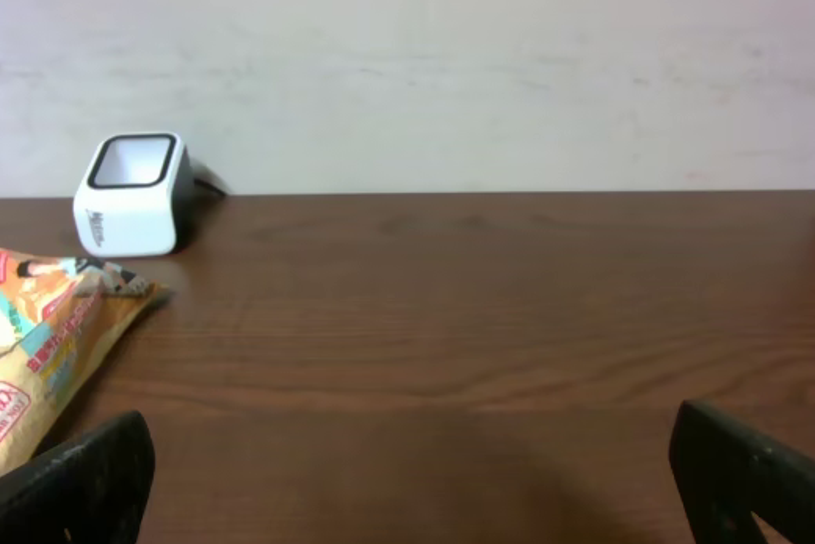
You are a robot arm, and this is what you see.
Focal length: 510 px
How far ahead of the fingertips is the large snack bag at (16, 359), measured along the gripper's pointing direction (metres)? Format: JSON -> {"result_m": 0.162}
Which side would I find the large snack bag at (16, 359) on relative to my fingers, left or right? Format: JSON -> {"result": "left"}
